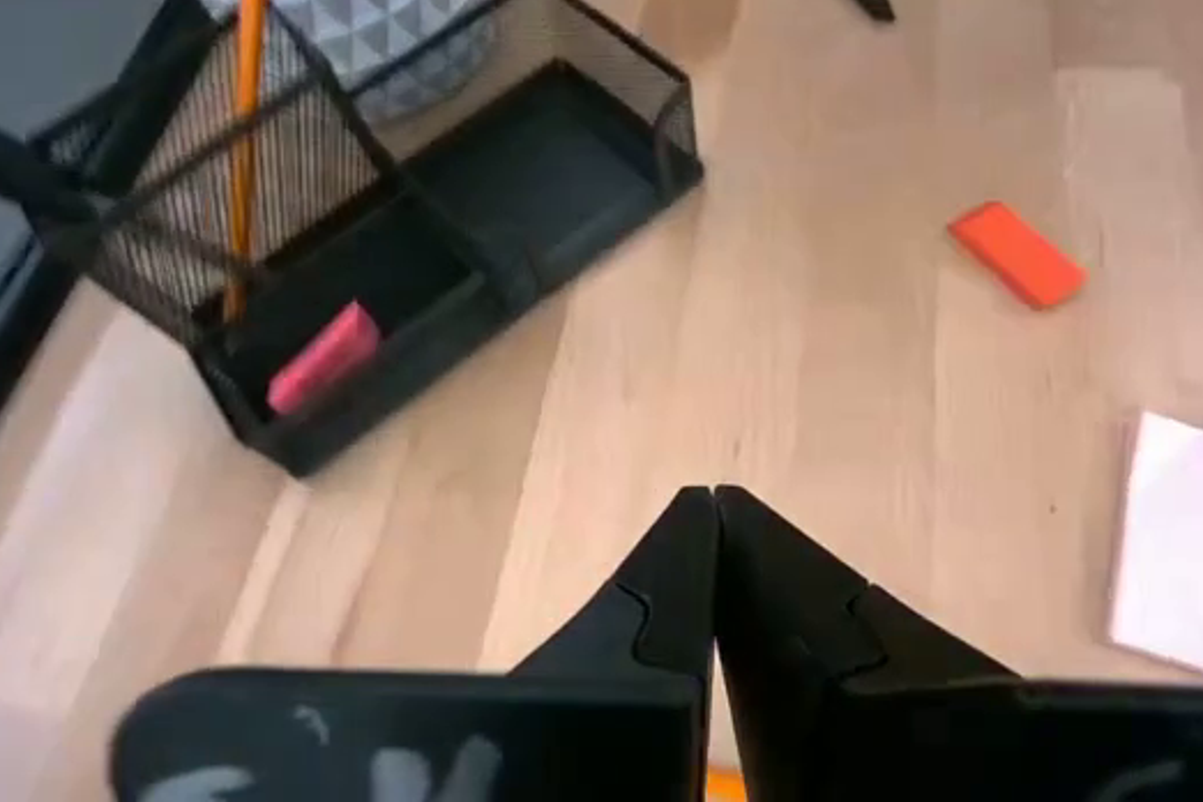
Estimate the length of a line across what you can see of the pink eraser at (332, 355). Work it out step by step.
Actual span ≈ 4.9 cm
Edges: (277, 410), (371, 318)
Span in the image = √((371 - 277)² + (410 - 318)²) = 132 px
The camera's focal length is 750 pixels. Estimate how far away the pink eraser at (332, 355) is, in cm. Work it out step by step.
Depth = focal length · actual span / span in the image = 750 · 4.9 / 132 = 27.8 cm
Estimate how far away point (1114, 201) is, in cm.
28.6
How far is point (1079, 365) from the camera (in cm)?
25.9
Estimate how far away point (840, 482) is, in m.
0.253
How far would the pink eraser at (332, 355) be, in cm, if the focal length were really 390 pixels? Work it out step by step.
Depth = focal length · actual span / span in the image = 390 · 4.9 / 132 = 14.5 cm
